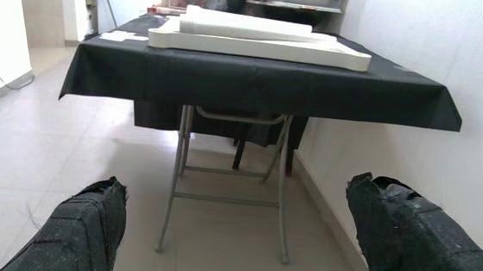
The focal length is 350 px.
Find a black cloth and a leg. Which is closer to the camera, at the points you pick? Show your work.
Black cloth: pixel (130, 70), depth ≈ 75.0 cm
Leg: pixel (173, 188), depth ≈ 125.6 cm
Comparison: 75.0 < 125.6
Answer: black cloth
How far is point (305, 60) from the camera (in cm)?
82.3
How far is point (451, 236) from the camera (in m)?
0.069
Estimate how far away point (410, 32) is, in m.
0.981
